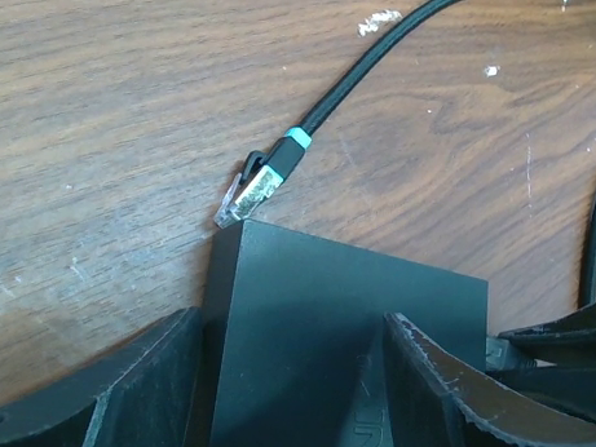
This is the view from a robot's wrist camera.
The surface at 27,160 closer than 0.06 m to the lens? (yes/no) No.
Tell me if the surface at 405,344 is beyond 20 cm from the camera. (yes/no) No.
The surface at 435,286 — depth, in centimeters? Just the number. 16.9
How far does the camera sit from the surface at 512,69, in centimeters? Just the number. 25.7
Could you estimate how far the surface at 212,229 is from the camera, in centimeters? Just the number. 16.5
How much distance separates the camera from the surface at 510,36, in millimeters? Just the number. 261
